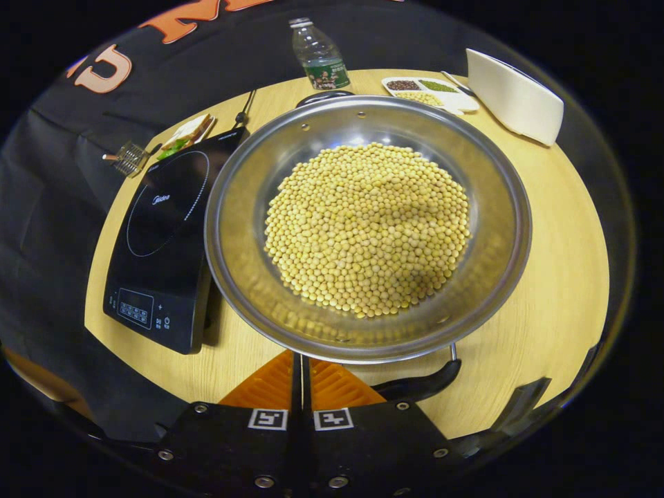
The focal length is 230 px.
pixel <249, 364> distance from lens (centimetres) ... 19.4
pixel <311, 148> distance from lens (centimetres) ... 22.9
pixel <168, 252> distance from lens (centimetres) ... 21.0
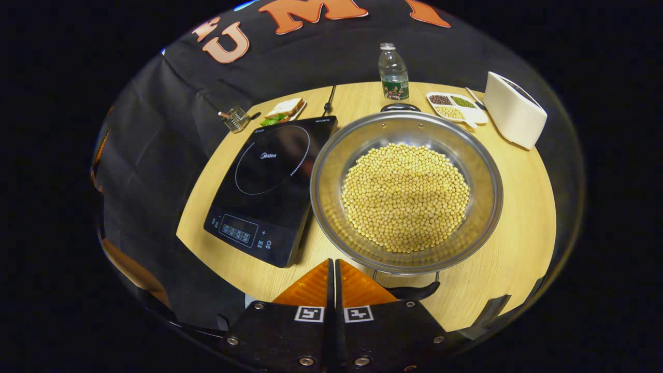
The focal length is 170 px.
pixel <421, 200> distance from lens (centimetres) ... 22.1
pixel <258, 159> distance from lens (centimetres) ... 33.4
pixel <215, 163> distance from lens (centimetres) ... 50.0
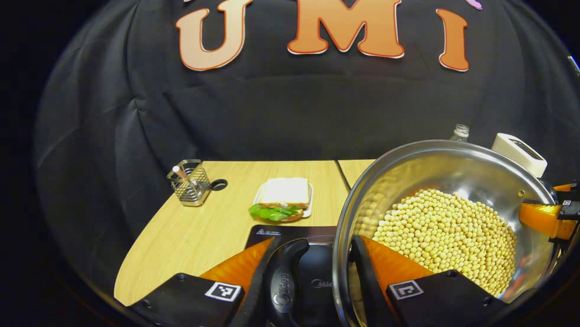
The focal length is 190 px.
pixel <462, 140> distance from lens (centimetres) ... 24.5
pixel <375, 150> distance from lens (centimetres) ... 60.2
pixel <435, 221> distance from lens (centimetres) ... 15.2
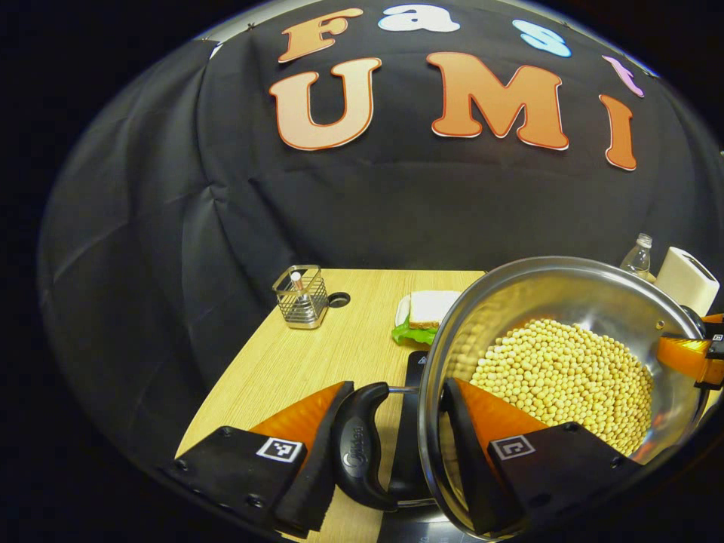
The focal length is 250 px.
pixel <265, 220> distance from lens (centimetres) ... 68.0
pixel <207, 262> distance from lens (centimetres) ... 58.2
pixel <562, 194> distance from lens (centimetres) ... 41.3
